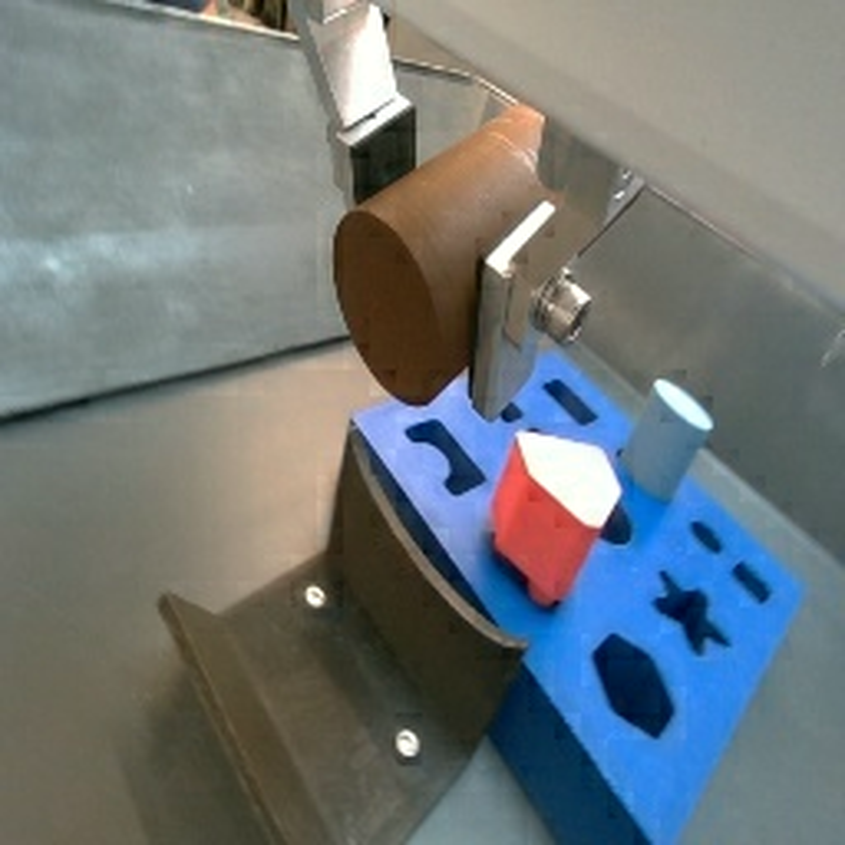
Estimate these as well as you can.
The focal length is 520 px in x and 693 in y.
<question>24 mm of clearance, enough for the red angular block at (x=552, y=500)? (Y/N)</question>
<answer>N</answer>
